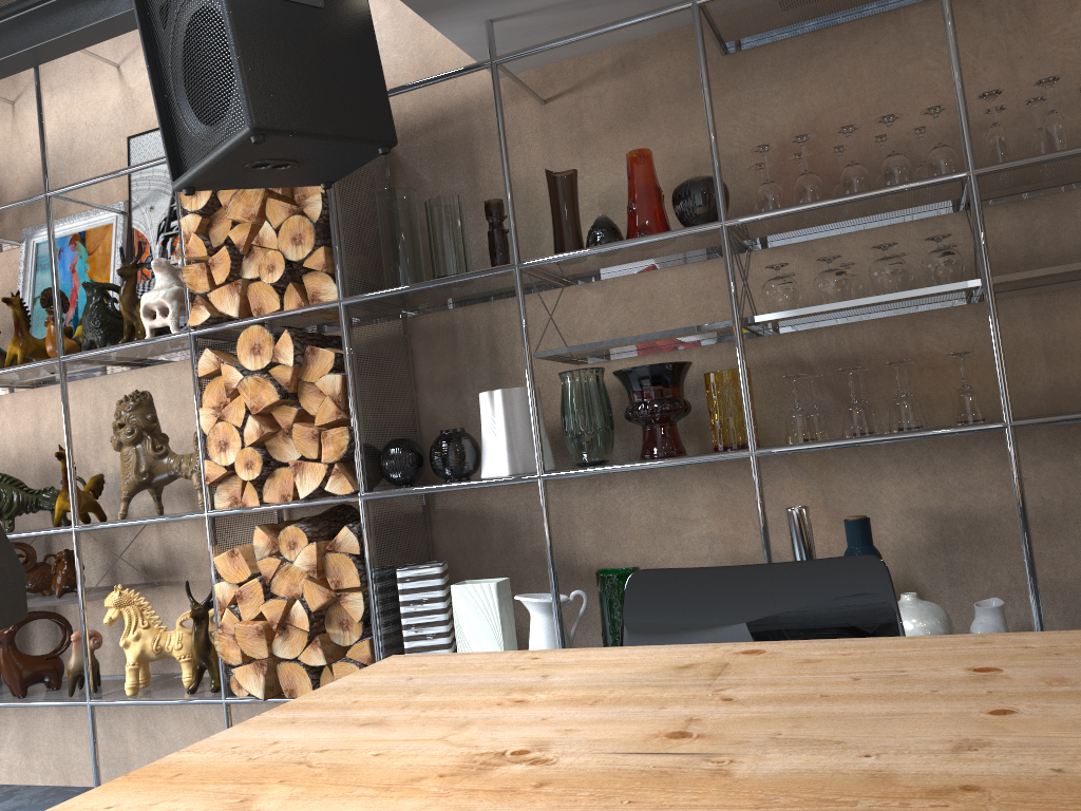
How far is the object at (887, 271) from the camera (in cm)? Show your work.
Endpoints: (889, 242), (889, 293)
True size ≈ 12.4 cm
Size in the image = 293 − 242 = 51 px
Focal length ≈ 940 px
Depth = focal length × true size / size in the image = 940 × 12.4 / 51 = 228.5 cm
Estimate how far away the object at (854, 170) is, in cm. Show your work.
Endpoints: (852, 124), (854, 194)
True size ≈ 17.1 cm
Size in the image = √((854 − 852)² + (194 − 124)²) = 70 px
Depth = focal length × true size / size in the image = 940 × 17.1 / 70 = 229.6 cm
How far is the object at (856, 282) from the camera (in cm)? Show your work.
Endpoints: (852, 261), (859, 299)
True size ≈ 9.9 cm
Size in the image = √((859 − 852)² + (299 − 261)²) = 39 px
Depth = focal length × true size / size in the image = 940 × 9.9 / 39 = 238.6 cm
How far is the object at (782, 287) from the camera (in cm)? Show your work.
Endpoints: (780, 263), (780, 311)
True size ≈ 12.1 cm
Size in the image = 311 − 263 = 48 px
Depth = focal length × true size / size in the image = 940 × 12.1 / 48 = 237.0 cm
